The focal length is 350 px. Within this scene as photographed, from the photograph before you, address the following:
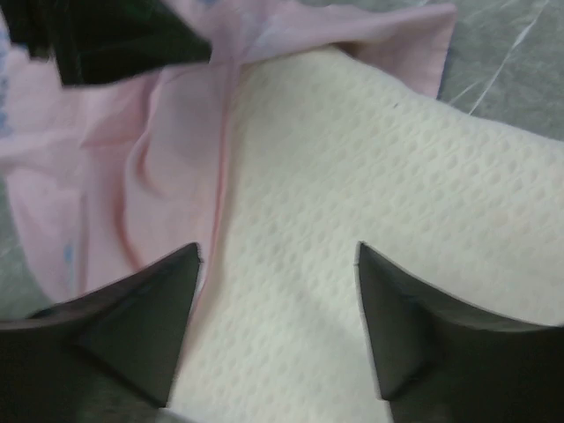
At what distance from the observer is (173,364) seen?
0.12 m

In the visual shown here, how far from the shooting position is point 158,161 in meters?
0.30

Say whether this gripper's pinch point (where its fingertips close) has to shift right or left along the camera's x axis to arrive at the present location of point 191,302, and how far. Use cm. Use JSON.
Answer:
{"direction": "left", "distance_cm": 3.5}

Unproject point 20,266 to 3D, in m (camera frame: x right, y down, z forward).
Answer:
(-0.342, 0.073, 0.437)

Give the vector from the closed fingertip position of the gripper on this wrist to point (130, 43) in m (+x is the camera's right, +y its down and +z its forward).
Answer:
(-0.080, -0.108, 0.035)

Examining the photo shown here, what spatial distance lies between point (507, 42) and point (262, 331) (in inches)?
13.55

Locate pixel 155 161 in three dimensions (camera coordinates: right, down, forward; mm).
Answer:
(-116, -42, 299)

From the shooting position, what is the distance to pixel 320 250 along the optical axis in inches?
10.56

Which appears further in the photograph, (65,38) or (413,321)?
(65,38)

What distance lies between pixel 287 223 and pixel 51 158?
0.29m

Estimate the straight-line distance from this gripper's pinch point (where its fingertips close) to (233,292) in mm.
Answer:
142

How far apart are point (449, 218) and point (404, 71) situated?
0.16 metres

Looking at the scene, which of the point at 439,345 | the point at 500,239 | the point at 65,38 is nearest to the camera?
the point at 439,345

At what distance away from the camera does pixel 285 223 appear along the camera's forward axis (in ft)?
0.89

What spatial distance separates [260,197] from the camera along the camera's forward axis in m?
0.28

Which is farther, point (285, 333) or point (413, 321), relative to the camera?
point (285, 333)

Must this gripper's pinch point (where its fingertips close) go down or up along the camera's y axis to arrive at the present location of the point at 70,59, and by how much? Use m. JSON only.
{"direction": "up", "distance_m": 0.094}

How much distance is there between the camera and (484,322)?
6.8 cm

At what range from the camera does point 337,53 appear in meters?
0.28

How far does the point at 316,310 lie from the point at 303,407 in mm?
74

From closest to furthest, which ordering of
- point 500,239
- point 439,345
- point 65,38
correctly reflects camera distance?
point 439,345 → point 65,38 → point 500,239

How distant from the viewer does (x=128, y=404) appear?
8.7cm

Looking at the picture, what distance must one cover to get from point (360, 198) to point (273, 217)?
69 mm

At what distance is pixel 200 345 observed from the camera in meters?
0.28

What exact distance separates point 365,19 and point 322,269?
0.664 feet

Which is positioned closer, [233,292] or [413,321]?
[413,321]

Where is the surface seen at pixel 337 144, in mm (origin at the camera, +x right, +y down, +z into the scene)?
(38, -51, 270)
